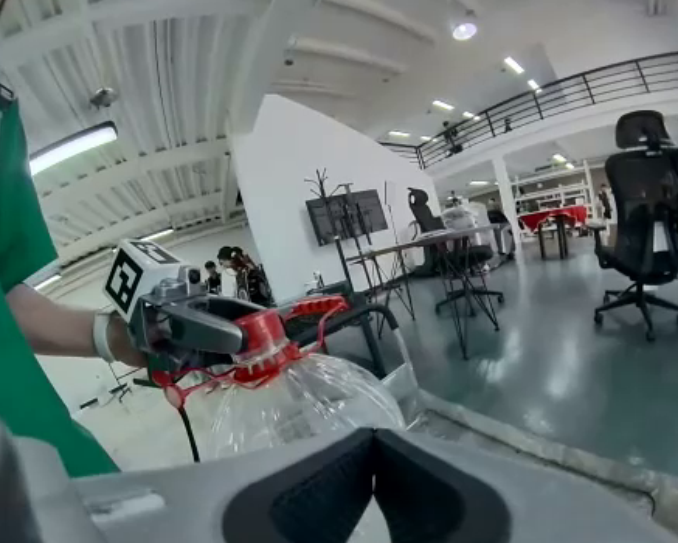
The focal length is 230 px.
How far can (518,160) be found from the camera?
15.345ft

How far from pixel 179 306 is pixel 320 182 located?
2518 millimetres

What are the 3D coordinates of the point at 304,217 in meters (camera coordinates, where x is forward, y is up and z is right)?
(3.383, 0.758, -0.485)

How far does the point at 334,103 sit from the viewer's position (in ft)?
20.266

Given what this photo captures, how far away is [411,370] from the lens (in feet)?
3.088

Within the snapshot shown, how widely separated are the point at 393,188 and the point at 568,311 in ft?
10.844

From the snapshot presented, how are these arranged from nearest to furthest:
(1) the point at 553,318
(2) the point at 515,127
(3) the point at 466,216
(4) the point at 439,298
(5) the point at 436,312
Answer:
1. (1) the point at 553,318
2. (5) the point at 436,312
3. (4) the point at 439,298
4. (3) the point at 466,216
5. (2) the point at 515,127

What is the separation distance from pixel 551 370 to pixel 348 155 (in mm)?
3955

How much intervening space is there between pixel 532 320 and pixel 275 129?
3.741 m

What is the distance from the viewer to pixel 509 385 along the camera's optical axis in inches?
32.21

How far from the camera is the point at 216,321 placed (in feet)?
0.695

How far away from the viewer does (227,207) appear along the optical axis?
4365 millimetres

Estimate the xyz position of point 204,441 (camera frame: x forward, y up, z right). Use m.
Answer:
(1.555, -1.344, -1.199)

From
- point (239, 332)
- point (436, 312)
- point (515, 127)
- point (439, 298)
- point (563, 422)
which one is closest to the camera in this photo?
point (239, 332)

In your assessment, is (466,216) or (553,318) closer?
(553,318)

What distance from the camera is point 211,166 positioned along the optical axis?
3205 mm

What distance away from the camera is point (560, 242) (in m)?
2.508

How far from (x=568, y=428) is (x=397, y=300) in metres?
2.462

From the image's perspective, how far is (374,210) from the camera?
3677 millimetres

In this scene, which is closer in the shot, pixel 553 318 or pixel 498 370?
pixel 498 370

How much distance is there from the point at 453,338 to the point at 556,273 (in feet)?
5.761

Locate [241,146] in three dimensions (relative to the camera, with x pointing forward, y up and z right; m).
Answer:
(2.329, 1.294, -1.015)

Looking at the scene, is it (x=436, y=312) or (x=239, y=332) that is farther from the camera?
(x=436, y=312)
